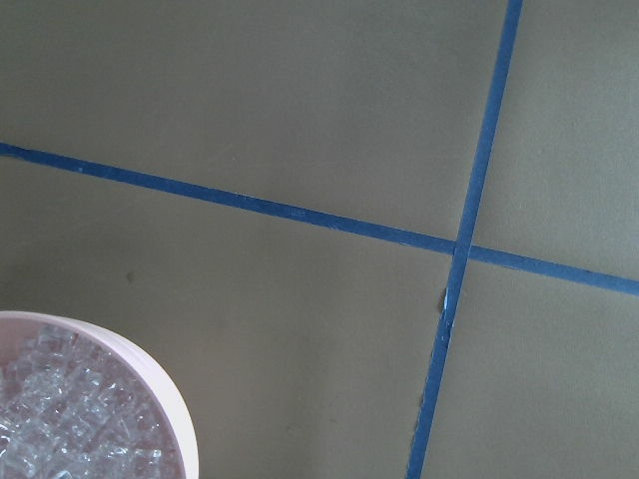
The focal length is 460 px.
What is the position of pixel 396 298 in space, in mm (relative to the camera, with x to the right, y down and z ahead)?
(55, 44, 334)

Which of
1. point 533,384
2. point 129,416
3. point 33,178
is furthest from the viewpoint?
point 33,178

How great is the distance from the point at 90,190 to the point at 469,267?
0.288 m

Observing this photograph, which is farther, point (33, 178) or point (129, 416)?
point (33, 178)

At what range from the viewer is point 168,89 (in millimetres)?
349

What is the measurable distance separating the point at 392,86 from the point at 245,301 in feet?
0.633

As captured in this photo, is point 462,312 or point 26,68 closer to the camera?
point 462,312

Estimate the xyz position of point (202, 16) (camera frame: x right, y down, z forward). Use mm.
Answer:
(-90, -169, 351)

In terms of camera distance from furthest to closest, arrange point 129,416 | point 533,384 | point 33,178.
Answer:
point 33,178 → point 533,384 → point 129,416

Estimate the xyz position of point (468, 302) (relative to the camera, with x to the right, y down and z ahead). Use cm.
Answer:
(10.6, 4.7, 33.2)

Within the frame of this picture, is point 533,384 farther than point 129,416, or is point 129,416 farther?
point 533,384

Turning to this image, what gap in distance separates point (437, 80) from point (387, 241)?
0.410 ft

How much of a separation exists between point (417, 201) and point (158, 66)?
221mm

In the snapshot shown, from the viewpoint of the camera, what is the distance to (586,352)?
0.327 metres

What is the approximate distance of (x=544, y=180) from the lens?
33.4 cm

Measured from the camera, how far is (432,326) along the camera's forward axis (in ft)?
1.090

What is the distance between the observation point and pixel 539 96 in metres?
0.337

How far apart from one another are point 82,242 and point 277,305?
15.4cm

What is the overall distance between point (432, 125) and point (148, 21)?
230 millimetres

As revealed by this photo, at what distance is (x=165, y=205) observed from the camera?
1.133 ft

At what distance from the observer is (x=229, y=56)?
348mm

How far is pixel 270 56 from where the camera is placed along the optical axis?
13.66 inches

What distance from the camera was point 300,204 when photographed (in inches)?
13.42
